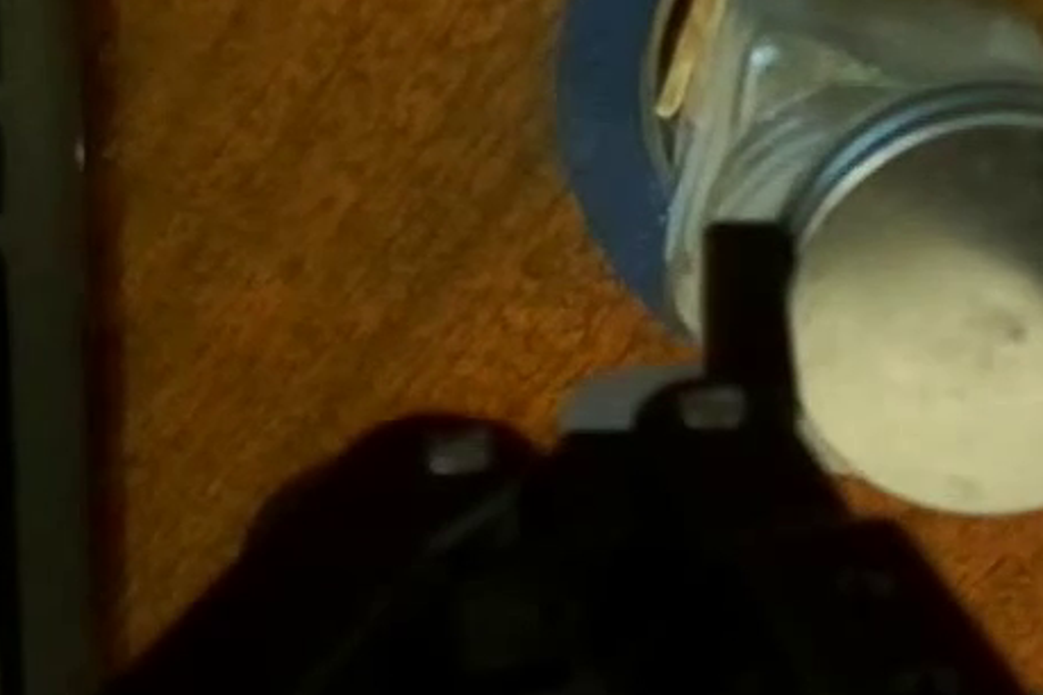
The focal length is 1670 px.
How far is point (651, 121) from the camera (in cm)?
25.1
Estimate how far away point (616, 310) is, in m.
0.29
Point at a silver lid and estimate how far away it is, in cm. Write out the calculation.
Pixel: (1003, 246)
Edges: (1000, 87), (1000, 512)
Size in the image = 512 - 87 = 425 px
True size ~ 4.4 cm
Distance from the camera = focal length * true size / size in the image = 1670 * 4.4 / 425 = 17.3 cm
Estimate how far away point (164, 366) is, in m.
0.30
